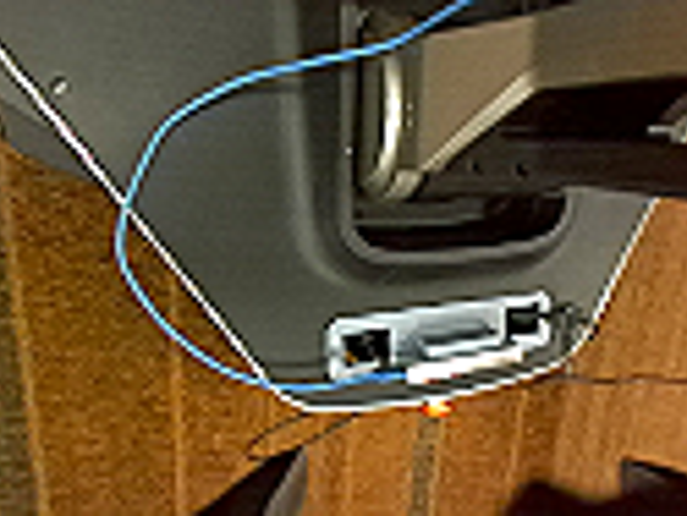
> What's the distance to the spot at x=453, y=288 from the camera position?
It's about 0.439 m away.
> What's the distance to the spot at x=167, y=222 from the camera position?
It's about 0.349 m away.
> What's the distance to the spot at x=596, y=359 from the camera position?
It's about 1.013 m away.
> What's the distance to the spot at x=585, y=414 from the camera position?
It's about 1.051 m away.
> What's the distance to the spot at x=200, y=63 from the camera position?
It's about 0.342 m away.
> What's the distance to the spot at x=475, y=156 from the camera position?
It's about 0.264 m away.
